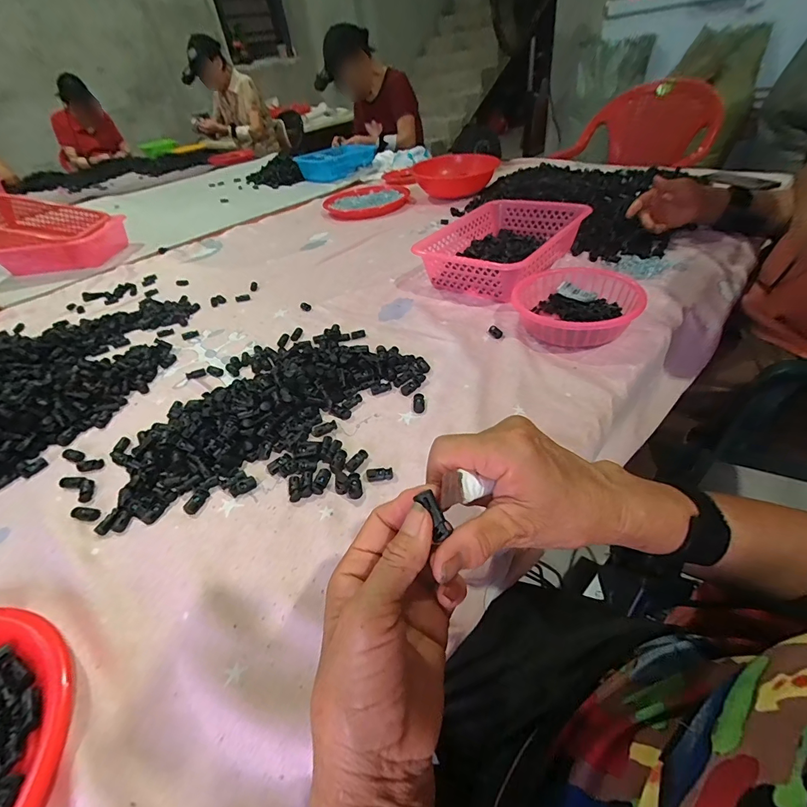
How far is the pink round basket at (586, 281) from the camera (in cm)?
58.1
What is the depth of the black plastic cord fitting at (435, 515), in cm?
22.0
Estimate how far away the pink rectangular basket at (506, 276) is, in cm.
75.6
